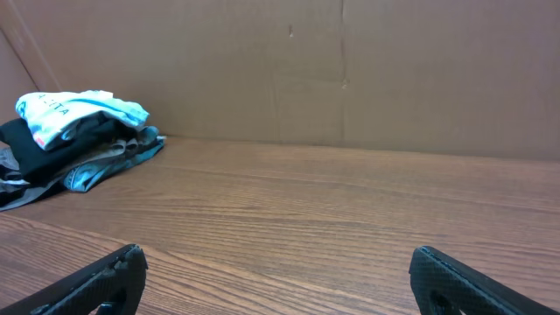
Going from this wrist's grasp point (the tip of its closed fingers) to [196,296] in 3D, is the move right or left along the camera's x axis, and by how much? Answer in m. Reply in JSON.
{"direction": "left", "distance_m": 0.088}

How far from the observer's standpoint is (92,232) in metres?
0.42

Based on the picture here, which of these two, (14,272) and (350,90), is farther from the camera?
(350,90)

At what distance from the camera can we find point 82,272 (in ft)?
0.23

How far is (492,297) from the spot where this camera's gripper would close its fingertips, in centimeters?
5.8

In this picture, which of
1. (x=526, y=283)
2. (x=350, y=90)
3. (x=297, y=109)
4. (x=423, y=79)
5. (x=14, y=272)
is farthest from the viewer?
(x=297, y=109)

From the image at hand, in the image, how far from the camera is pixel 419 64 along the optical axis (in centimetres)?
51.9

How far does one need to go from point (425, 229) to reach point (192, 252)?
1.012 ft

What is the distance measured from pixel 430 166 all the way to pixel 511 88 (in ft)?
0.62

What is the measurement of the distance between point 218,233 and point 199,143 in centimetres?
37.5

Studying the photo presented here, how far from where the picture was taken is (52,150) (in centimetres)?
49.8

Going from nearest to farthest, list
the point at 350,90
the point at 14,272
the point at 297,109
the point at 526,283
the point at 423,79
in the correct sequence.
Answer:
the point at 526,283 < the point at 14,272 < the point at 423,79 < the point at 350,90 < the point at 297,109

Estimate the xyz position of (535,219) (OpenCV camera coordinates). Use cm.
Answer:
(34.4, 8.4, 37.4)

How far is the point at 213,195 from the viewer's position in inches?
19.39

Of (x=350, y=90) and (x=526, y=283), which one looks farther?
(x=350, y=90)

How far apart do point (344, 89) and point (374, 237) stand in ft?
1.06

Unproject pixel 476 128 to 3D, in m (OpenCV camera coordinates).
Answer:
(0.379, -0.054, 0.536)

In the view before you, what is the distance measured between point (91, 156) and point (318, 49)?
487 millimetres

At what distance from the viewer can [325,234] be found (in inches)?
14.93

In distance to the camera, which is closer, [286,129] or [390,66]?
[390,66]

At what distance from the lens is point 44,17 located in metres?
0.73

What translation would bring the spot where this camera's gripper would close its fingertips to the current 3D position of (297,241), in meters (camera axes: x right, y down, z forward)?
(0.026, 0.077, 0.276)

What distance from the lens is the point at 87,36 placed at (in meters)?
0.72

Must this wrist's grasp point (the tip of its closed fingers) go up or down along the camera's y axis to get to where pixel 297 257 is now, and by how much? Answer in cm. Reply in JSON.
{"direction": "down", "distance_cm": 8.9}

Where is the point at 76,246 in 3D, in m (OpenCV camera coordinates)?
(-0.282, 0.127, 0.395)

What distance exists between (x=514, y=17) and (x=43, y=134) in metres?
0.81

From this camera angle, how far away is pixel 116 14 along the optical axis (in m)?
0.66
